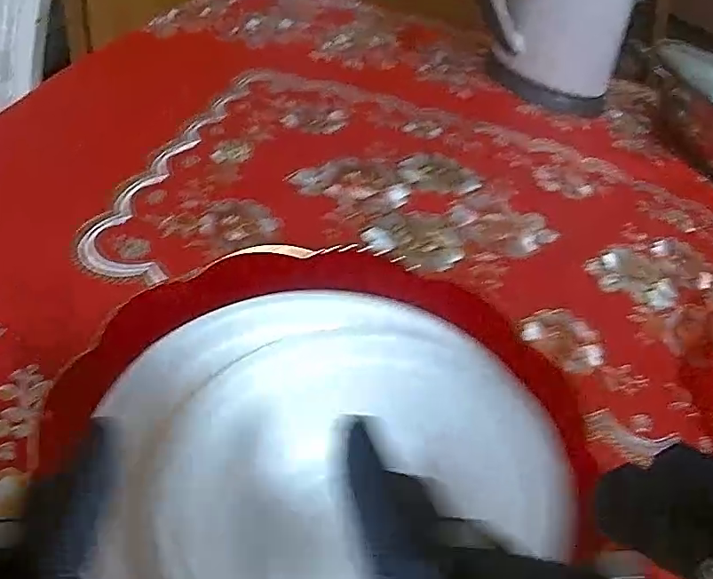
Give the depth of the surface at (365,241) relative to the camera. Measure in cm. A rough figure will do.
=> 32 cm
Give the depth of the surface at (255,342) relative to the camera. Measure in cm. A rough figure will do.
=> 18 cm
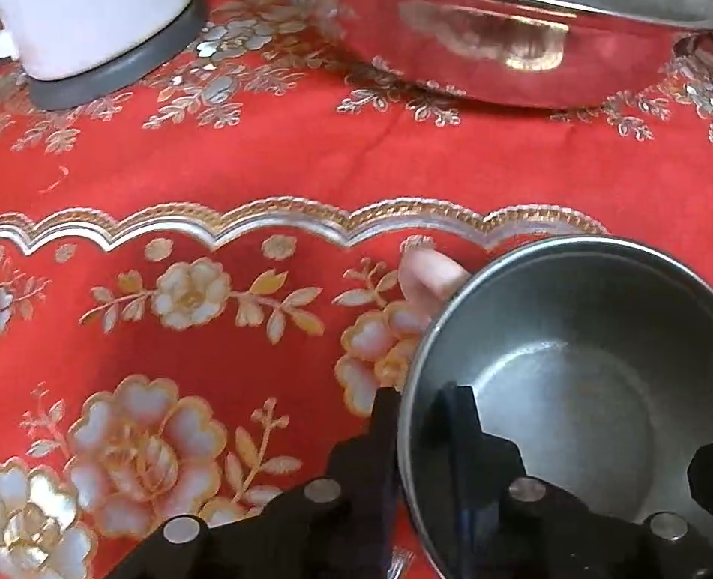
Give the depth of the surface at (130,12) relative to the camera. Measure in cm. A rough figure will do.
=> 21 cm
Give the depth of the surface at (149,428) relative to the camera. Measure in cm. A rough figure will do.
=> 14 cm
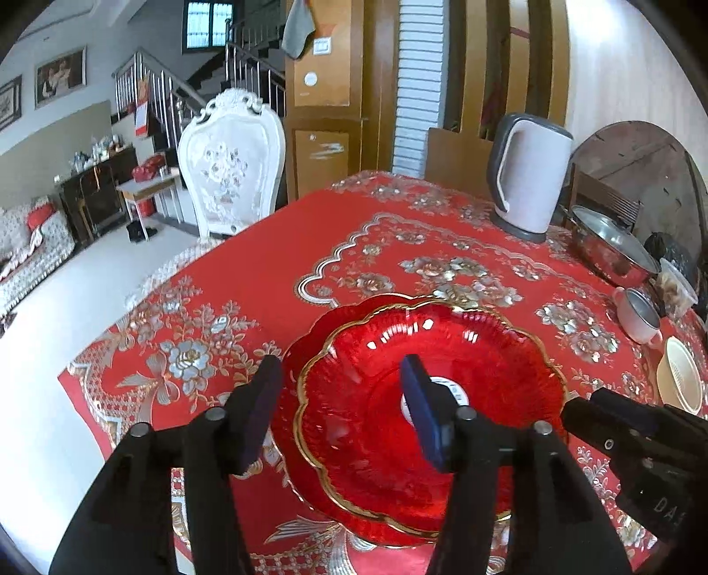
Give the depth of the surface at (500,346) relative to the camera. Measure in cm. A rough figure will do.
=> 17 cm
Give the depth of the surface at (570,275) relative to the camera. Measure in cm. A rough figure will do.
=> 36 cm
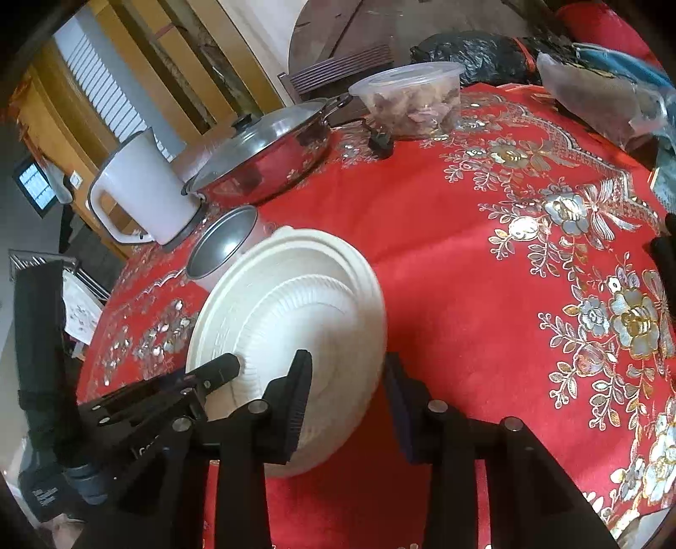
Give the depth of the surface at (510,125) relative to the camera. Measure in cm. A rough figure will do.
=> 25 cm
Give the depth of the surface at (537,404) relative to the camera. Measure in cm. A rough figure will do.
=> 10 cm
